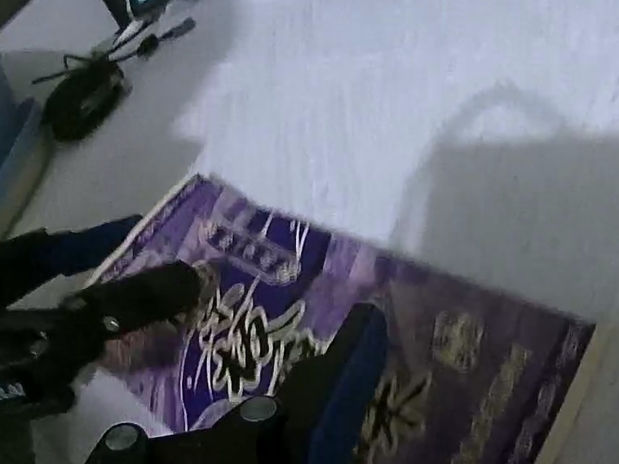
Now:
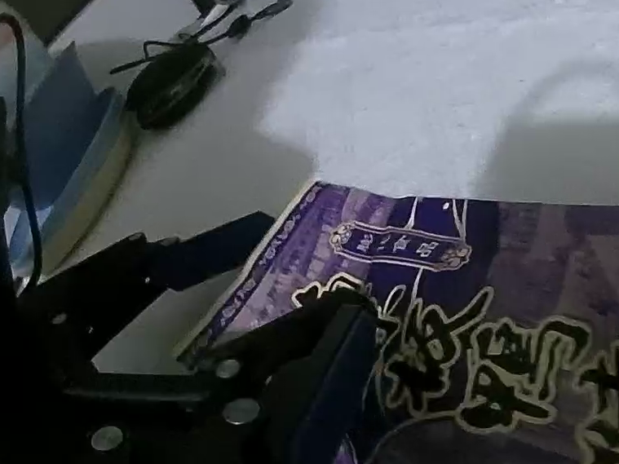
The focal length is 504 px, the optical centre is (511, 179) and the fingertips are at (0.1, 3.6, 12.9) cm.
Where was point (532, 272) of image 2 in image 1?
[338, 299]
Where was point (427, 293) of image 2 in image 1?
[258, 298]
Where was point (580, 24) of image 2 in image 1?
[420, 58]
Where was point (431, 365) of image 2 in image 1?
[250, 360]
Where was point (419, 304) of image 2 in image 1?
[250, 305]
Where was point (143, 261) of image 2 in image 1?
[42, 248]
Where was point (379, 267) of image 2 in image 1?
[229, 267]
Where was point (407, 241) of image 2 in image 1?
[255, 249]
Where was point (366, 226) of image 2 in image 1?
[229, 226]
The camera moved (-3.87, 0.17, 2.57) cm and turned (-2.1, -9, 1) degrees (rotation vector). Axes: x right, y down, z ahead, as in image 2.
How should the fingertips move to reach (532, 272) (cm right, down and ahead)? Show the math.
Match in image 1: (338, 299)
Lens distortion: too large to triangulate
Depth ~ 13.2 cm
Right of the camera = (x - centre x) * depth / focal length = (532 - 511) * 13.2 / 504 = 0.5 cm
Down from the camera = (y - centre y) * depth / focal length = (272 - 179) * 13.2 / 504 = 2.4 cm
Offset = (right, down, depth) - fingertips = (0.5, 2.4, 13.2) - (0.1, 3.6, 12.9) = (0.4, -1.2, 0.3) cm
Would closing now pinch that exact spot? maybe
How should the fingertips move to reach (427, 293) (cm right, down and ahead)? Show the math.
Match in image 1: (258, 298)
Lens distortion: too large to triangulate
Depth ~ 14.0 cm
Right of the camera = (x - centre x) * depth / focal length = (427 - 511) * 14.0 / 504 = -2.3 cm
Down from the camera = (y - centre y) * depth / focal length = (293 - 179) * 14.0 / 504 = 3.2 cm
Offset = (right, down, depth) - fingertips = (-2.3, 3.2, 14.0) - (0.1, 3.6, 12.9) = (-2.4, -0.4, 1.1) cm
Would closing now pinch that exact spot? maybe
